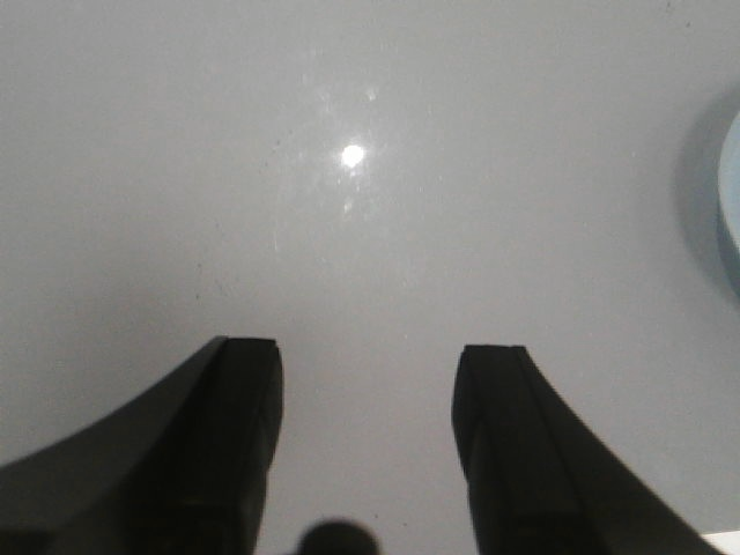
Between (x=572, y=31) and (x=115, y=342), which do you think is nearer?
(x=115, y=342)

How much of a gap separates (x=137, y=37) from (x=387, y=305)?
28.3 cm

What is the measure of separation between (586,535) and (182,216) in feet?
1.132

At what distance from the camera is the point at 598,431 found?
297 mm

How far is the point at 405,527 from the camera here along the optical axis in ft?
0.969

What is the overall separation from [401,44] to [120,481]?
0.371 m

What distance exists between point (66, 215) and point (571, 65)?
0.350 metres

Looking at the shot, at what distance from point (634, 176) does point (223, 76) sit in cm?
28.1

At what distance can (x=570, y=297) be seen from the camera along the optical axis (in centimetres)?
32.1

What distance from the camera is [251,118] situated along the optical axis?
15.38 inches

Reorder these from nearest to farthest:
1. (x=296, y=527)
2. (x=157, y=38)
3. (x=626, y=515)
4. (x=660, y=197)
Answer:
(x=626, y=515)
(x=296, y=527)
(x=660, y=197)
(x=157, y=38)

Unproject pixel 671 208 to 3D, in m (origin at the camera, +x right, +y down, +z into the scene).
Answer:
(0.173, -0.025, 0.330)

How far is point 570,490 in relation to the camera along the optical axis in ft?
0.244

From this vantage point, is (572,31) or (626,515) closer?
(626,515)

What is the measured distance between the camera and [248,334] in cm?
34.0

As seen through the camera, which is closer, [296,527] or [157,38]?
[296,527]

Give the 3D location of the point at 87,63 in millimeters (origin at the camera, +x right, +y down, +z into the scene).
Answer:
(-212, -141, 428)

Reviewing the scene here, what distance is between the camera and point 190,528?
0.075 meters

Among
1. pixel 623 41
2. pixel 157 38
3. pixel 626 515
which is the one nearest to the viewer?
pixel 626 515

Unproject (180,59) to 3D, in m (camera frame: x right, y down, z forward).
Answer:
(-0.138, -0.140, 0.416)

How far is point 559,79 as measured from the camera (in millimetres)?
367

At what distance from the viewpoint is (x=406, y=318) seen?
0.331 meters

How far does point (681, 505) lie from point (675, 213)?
0.513ft
